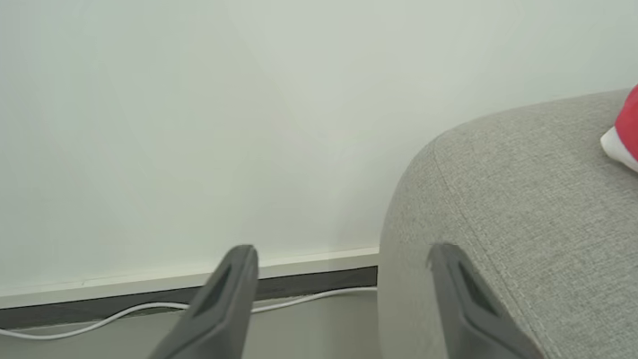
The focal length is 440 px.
Is the grey seat at pixel (561,276) nearer to the camera than the spot at pixel (243,13), or the other way round? Answer in a sentence.
Of the spot at pixel (243,13) and the grey seat at pixel (561,276), the one in front from the camera's view is the grey seat at pixel (561,276).
Is the camera more than 73 centimeters away from the spot at pixel (388,189)?
Nope
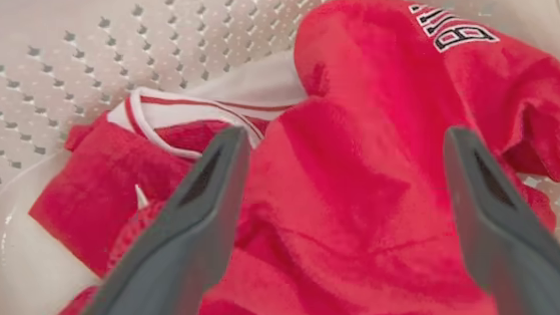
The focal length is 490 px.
Is the spot at pixel (39,183) nearer to the camera than the spot at pixel (556,128), or the other way round? Answer in a sentence.
Of the spot at pixel (556,128) and the spot at pixel (39,183), the one in front from the camera's view is the spot at pixel (556,128).
Is the camera more than 40 centimeters away from the spot at pixel (104,41)?
Nope
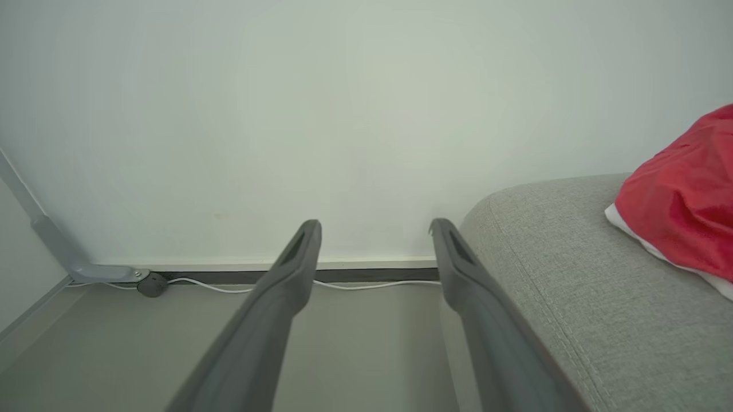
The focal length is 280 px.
Is the grey fabric seat at pixel (549,285) nearer to the camera than the spot at pixel (448,95), or the other way round? Answer in a sentence.
Of the spot at pixel (448,95) and the grey fabric seat at pixel (549,285), the one in front from the camera's view is the grey fabric seat at pixel (549,285).
Is the camera more than 20 centimeters away from the spot at pixel (288,179)?
Yep
